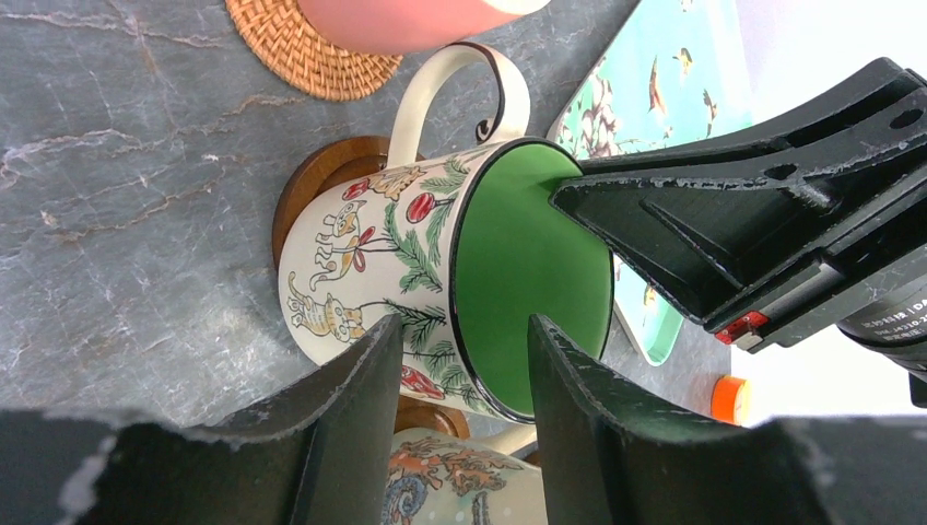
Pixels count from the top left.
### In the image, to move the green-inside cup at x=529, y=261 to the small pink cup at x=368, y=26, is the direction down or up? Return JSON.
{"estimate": "up"}

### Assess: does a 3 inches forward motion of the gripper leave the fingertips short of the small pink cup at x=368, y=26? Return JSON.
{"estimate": true}

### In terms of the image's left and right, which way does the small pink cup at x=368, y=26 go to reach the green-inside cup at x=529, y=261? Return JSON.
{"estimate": "right"}

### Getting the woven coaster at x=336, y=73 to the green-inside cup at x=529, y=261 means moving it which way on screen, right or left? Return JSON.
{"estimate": "right"}

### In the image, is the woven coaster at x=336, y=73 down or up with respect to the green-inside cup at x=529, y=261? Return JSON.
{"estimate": "up"}

